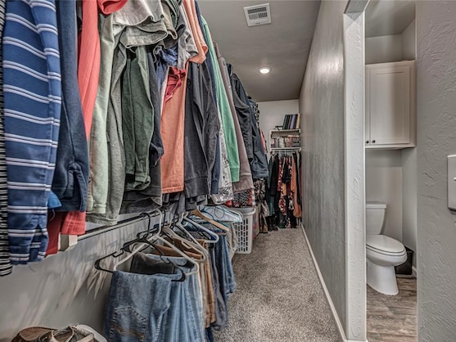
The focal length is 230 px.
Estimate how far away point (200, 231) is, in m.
1.40
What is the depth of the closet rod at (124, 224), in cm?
102.6
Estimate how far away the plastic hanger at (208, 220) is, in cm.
157.9
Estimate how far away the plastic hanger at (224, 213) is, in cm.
189.6
